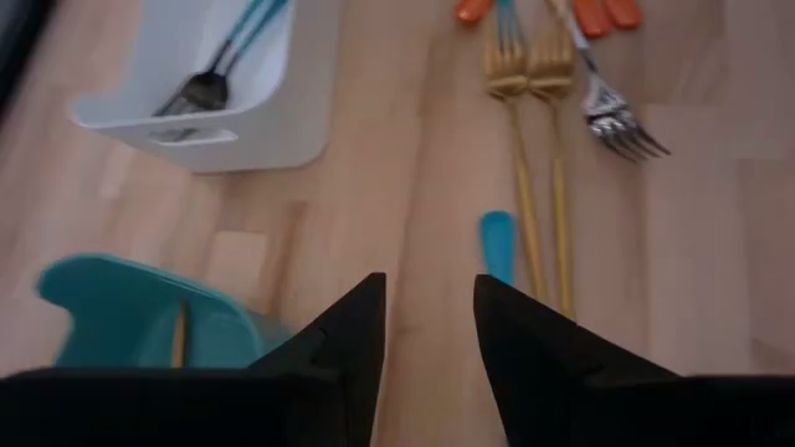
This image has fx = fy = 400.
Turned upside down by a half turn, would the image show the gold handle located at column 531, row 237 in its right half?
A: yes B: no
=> B
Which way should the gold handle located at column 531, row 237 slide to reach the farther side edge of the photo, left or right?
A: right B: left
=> B
